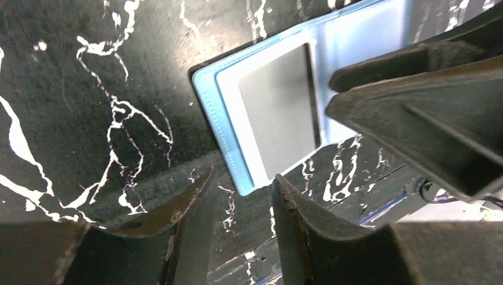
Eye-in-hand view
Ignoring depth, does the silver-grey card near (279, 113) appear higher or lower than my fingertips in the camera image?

higher

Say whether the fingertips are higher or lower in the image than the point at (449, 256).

higher

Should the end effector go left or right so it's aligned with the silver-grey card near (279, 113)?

right

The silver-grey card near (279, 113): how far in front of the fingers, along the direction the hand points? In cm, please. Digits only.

4.3

